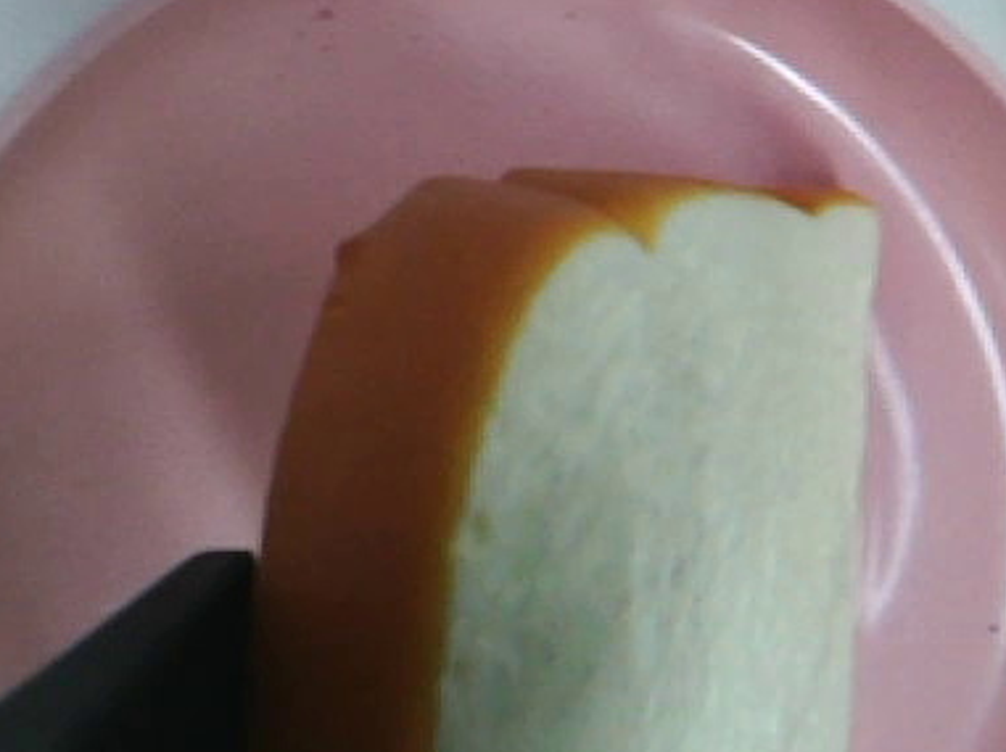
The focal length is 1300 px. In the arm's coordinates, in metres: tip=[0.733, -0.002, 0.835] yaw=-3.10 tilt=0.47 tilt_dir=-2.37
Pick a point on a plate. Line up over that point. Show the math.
Plate: pixel (83, 362)
Going straight down, the gripper lands at: (426, 454)
Error right in the picture: about -0.049 m
Error up in the picture: about 0.016 m
Picture right, in the arm's axes = (cos(yaw), sin(yaw)) = (cos(-3.10), sin(-3.10)) = (-0.999, -0.042)
Picture up, in the arm's axes = (-sin(yaw), cos(yaw)) = (0.042, -0.999)
Move = error right * picture right + error up * picture up = -0.049 * (-0.999, -0.042) + 0.016 * (0.042, -0.999) = (0.050, -0.014) m
Goal = tip + move = (0.733, -0.002) + (0.050, -0.014) = (0.783, -0.016) m
Length of the move = sqrt(0.050^2 + (-0.014)^2) = 0.052 m
Lined up to begin with (within 0.02 m)? 0.052 >= 0.02, so no
